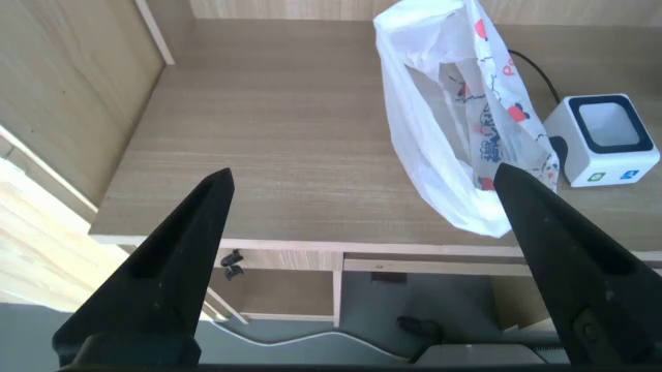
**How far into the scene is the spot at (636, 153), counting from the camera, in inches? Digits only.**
16.4

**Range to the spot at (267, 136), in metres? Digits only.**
0.496

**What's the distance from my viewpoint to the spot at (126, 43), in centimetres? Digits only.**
48.8

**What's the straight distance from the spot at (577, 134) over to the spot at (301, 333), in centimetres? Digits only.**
84.3

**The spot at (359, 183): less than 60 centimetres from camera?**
Yes.

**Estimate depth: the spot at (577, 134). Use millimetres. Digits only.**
431

